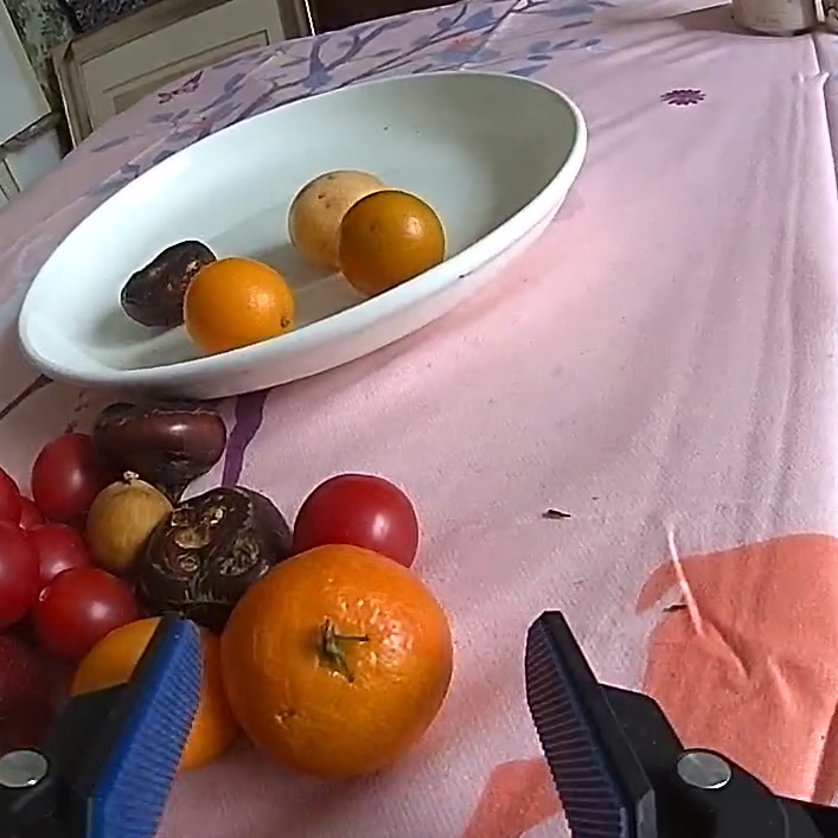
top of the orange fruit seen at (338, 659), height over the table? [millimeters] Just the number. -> 37
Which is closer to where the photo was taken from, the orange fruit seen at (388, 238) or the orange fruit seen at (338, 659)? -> orange fruit seen at (338, 659)
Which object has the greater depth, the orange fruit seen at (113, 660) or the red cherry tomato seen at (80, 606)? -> red cherry tomato
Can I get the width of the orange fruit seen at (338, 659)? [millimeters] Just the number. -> 44
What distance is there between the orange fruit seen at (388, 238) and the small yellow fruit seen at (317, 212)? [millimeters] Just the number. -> 51
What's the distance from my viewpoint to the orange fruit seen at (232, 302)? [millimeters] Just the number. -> 236
